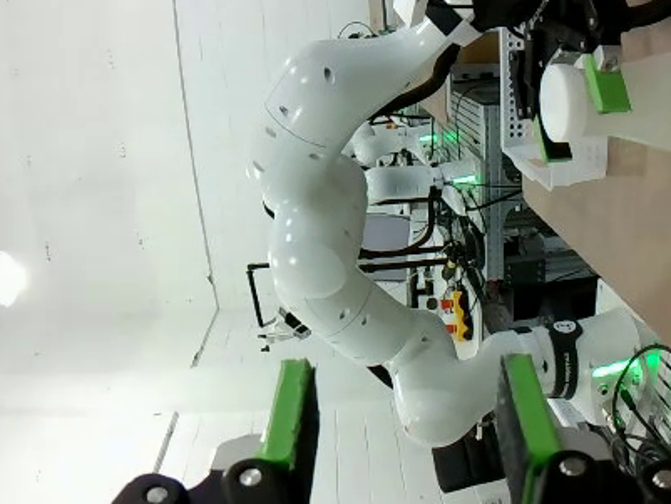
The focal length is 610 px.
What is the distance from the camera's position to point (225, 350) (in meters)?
4.361

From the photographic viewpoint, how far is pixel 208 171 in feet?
15.078

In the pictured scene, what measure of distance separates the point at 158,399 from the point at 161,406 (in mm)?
89

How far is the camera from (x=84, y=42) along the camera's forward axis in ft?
13.828

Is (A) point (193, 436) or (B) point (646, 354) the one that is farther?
(A) point (193, 436)

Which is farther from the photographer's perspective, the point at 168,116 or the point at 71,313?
the point at 71,313

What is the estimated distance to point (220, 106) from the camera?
4.418 metres

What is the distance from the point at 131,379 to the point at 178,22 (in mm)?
2591

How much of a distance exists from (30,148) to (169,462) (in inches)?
111.67

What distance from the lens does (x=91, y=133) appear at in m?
4.477

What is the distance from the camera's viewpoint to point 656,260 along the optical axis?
56.0 centimetres

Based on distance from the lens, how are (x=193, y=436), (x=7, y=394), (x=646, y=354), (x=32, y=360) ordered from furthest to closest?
(x=32, y=360), (x=7, y=394), (x=193, y=436), (x=646, y=354)

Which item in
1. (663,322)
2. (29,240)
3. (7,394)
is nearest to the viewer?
(663,322)

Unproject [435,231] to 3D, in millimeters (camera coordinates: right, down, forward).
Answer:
(408, -81, 2449)

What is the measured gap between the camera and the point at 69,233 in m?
4.784

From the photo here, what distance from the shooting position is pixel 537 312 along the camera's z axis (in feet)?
7.726

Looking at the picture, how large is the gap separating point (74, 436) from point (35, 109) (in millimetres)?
2568

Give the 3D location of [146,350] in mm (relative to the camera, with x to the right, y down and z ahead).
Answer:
(-1440, 751, 4434)

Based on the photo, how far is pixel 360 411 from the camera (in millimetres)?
3658

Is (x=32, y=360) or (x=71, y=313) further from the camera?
(x=71, y=313)

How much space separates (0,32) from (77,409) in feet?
9.769

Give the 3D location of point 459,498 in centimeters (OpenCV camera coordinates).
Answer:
(61.6, 126.5, 289.5)

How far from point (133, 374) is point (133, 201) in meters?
1.385
